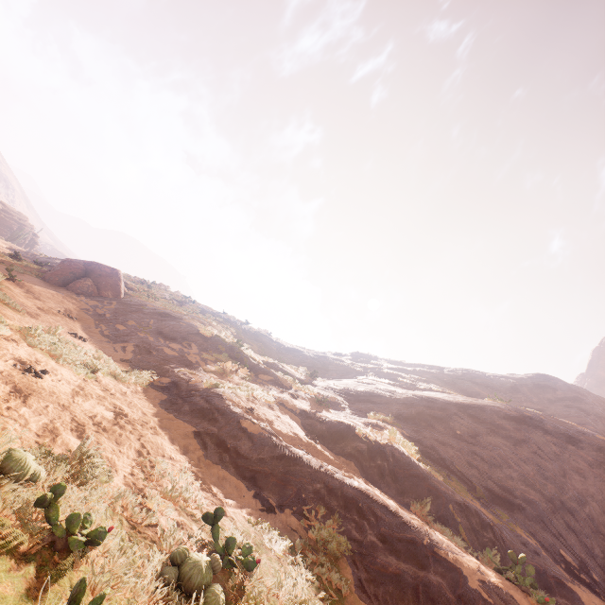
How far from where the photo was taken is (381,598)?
14.4ft

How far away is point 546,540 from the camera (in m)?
8.63

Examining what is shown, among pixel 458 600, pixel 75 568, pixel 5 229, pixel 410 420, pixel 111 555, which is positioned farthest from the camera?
pixel 5 229

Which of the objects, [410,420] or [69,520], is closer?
[69,520]

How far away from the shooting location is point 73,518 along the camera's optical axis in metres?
2.47

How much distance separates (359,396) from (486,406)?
6.36 metres

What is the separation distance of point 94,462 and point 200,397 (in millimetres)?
5384

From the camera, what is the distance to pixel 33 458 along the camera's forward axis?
282 cm

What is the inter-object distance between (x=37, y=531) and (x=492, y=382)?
3363 cm

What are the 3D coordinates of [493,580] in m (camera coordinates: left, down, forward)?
(-3.27, 4.75, 5.16)

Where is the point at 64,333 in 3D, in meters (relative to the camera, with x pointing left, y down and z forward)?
(7.75, 1.00, 9.87)

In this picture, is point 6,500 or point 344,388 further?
point 344,388

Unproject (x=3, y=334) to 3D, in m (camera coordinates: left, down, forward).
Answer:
(5.98, 0.63, 6.05)

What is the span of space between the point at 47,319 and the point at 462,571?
13.1 metres

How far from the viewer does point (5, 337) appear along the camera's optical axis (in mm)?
6121

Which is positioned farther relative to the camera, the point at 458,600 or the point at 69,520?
the point at 458,600

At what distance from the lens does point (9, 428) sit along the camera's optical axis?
340 centimetres

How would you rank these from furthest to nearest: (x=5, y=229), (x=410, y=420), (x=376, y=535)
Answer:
(x=5, y=229), (x=410, y=420), (x=376, y=535)

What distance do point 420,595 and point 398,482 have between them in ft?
12.5

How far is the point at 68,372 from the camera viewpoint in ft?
21.1

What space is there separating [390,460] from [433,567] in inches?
145

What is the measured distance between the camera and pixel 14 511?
2.32m

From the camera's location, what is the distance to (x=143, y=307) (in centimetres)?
1808
